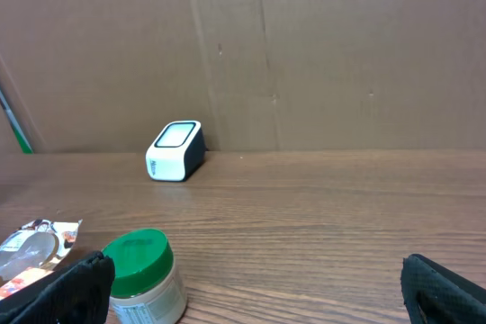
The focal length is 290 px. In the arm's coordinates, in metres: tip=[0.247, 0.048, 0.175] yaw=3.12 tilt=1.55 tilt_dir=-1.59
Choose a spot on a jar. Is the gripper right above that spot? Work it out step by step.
Jar: pixel (144, 274)
Spot straight below the gripper: below the picture
Offset right in the picture ≈ -0.119 m
Offset up in the picture ≈ 0.114 m
Picture right, in the arm's axes = (cos(yaw), sin(yaw)) = (cos(3.12), sin(3.12)) = (-1.000, 0.022)
Picture up, in the arm's axes = (-sin(yaw), cos(yaw)) = (-0.022, -1.000)
Move = offset right · picture right + offset up · picture up = -0.119 · (-1.000, 0.022) + 0.114 · (-0.022, -1.000) = (0.116, -0.117) m
Goal = tip + move = (0.247, 0.048) + (0.116, -0.117) = (0.363, -0.069) m
Distance to move = √(0.116² + (-0.117)²) = 0.165 m
Lined up (within 0.02 m)? 0.165 ≥ 0.02, so no
